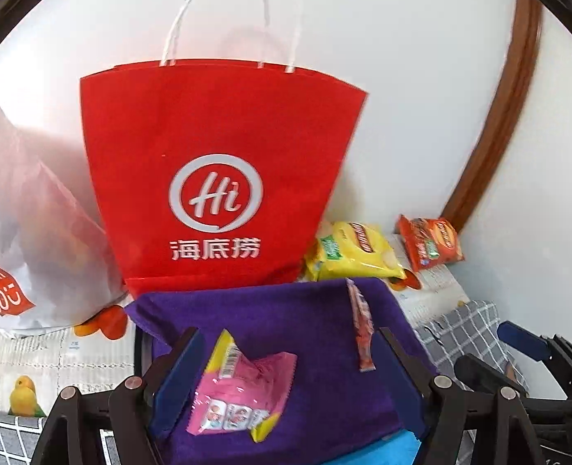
Q1. How far off is the yellow chip bag at (350, 251) from whoever took this picture? Round it. Tell me briefly.
A1. About 37 centimetres.

Q2. Range to the purple towel at (293, 319)? Round it. Tell me briefly.
A2. 30 centimetres from the camera.

Q3. I want to know how far the red paper bag at (219, 163) is from the camera. Round it. Tell me briefly.
A3. I'd estimate 20 centimetres.

Q4. Now determine: the long pink stick snack at (361, 328) or the orange chip bag at (430, 241), which is farther from the camera? Tell me briefly.
A4. My answer is the orange chip bag.

Q5. Out of the point at (292, 434) and the point at (359, 245), which is closer in? Tell me briefly.
A5. The point at (292, 434) is nearer the lens.

Q6. How far is the pink snack packet at (244, 389) from where the picture was taken? Round it. Tell me briefly.
A6. Approximately 18 centimetres.

Q7. Taking the point at (388, 375) as the closer one, how much farther is the point at (132, 86)? Round it. Tell me briefly.
A7. Estimated 5 centimetres.

